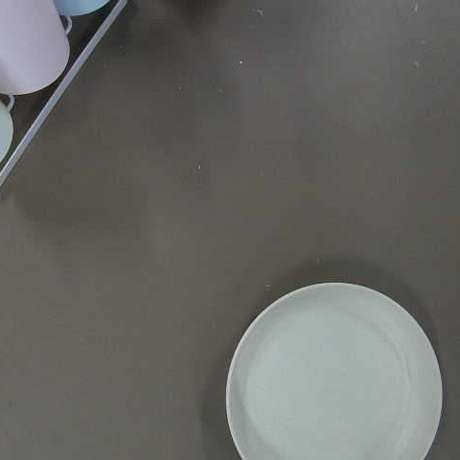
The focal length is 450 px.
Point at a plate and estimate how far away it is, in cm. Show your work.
Location: (334, 374)
Edge pixels: (229, 371), (439, 371)
Apparent span = 439 - 229 = 210 px
Physical span ~ 19.5 cm
Distance = focal length * physical span / apparent span = 450 * 19.5 / 210 = 41.8 cm
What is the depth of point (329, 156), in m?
0.432
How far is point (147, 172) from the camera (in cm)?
41.0
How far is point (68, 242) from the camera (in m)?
0.397
